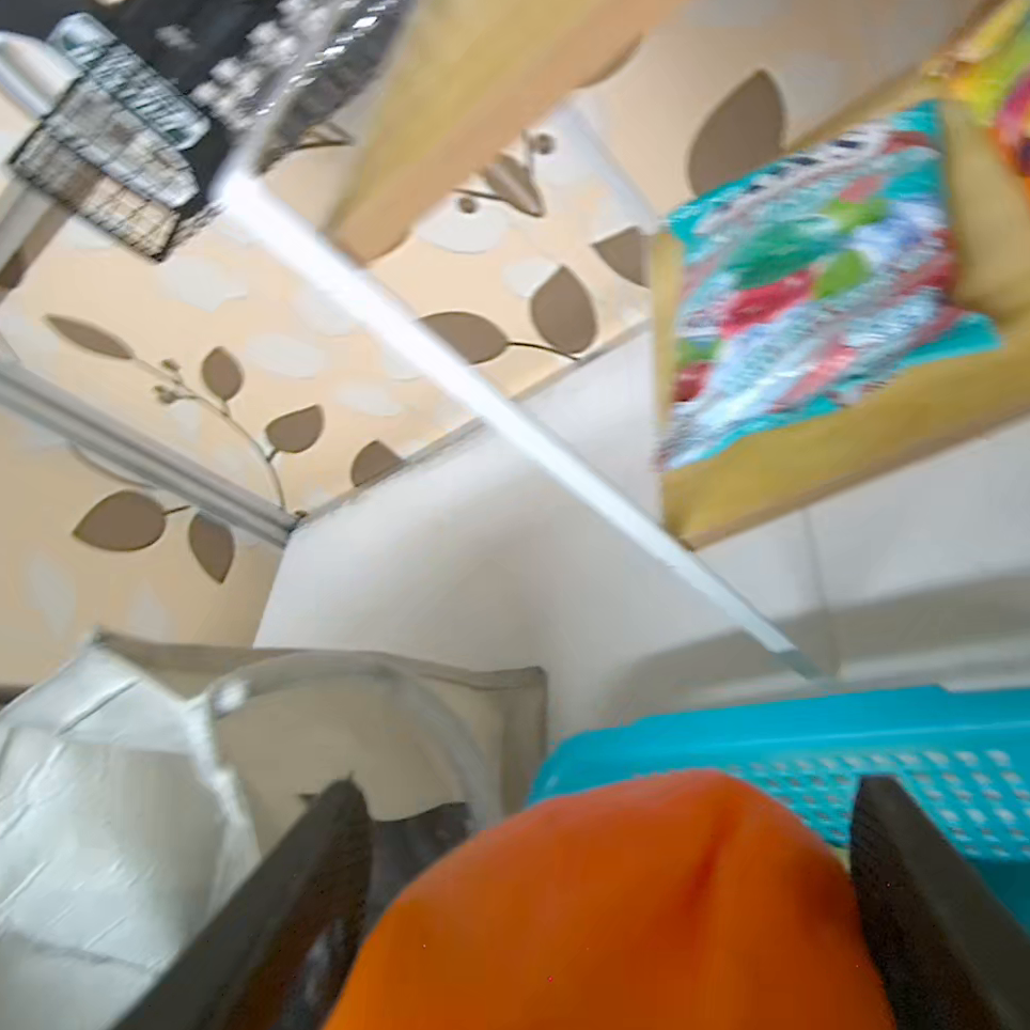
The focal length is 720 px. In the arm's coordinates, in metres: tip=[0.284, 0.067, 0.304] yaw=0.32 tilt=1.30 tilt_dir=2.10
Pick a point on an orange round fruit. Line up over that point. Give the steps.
Orange round fruit: at (606, 974)
Going straight down, the gripper lands at: (605, 820)
Offset right in the image ≈ 0.012 m
Offset up in the image ≈ -0.019 m
Image right, in the arm's axes = (cos(yaw), sin(yaw)) = (cos(0.32), sin(0.32)) = (0.949, 0.315)
Image up, in the arm's axes = (-sin(yaw), cos(yaw)) = (-0.315, 0.949)
Move = offset right × image right + offset up × image up = 0.012 × (0.949, 0.315) + (-0.019) × (-0.315, 0.949) = (0.017, -0.014) m
Target = tip + move = (0.284, 0.067) + (0.017, -0.014) = (0.301, 0.053) m
Distance to move = √(0.017² + (-0.014)²) = 0.022 m
Lined up already (within 0.02 m)? 0.022 ≥ 0.02, so no
